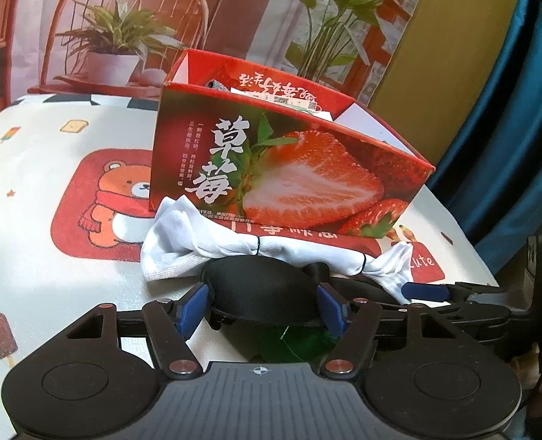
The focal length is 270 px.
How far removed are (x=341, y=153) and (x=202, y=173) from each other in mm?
128

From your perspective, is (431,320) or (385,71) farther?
(385,71)

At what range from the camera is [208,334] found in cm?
17.3

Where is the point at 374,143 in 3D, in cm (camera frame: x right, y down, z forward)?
(10.0, -7.3, 23.4)

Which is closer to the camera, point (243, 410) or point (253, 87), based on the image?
point (243, 410)

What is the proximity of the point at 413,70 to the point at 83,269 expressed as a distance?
36.17 inches

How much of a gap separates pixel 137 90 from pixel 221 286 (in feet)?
2.146

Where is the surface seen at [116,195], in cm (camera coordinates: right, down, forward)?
(-16.0, -2.6, 23.9)

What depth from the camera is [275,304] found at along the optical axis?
0.136 meters

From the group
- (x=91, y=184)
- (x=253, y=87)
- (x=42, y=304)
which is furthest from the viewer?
(x=253, y=87)

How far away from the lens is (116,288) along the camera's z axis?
0.170 m

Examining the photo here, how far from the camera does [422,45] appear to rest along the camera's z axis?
58.3 centimetres

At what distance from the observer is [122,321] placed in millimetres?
77

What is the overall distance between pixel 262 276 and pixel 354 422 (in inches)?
4.34

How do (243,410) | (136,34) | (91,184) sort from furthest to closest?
(136,34)
(91,184)
(243,410)

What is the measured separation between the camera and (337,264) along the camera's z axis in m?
0.237

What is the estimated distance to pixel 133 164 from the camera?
28.6cm

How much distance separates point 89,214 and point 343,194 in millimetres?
258

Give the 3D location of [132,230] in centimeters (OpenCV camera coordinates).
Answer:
(-12.5, 0.9, 21.6)

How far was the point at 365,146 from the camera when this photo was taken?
234 millimetres

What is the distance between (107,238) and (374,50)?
81.0cm

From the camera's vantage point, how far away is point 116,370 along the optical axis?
1.98 inches
